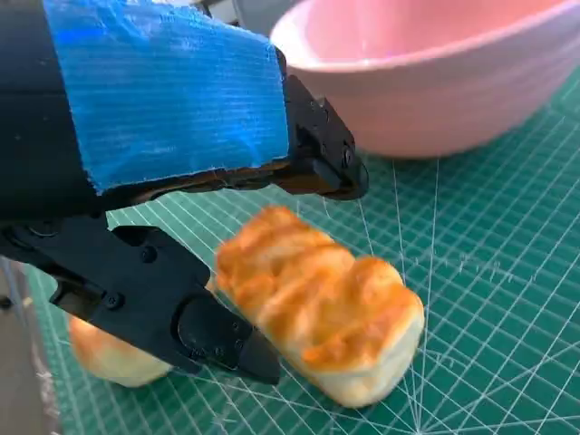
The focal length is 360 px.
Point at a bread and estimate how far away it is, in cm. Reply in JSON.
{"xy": [337, 313], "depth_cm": 13.9}
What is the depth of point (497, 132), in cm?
18.9
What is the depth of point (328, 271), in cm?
15.2
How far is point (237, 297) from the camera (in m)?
0.163
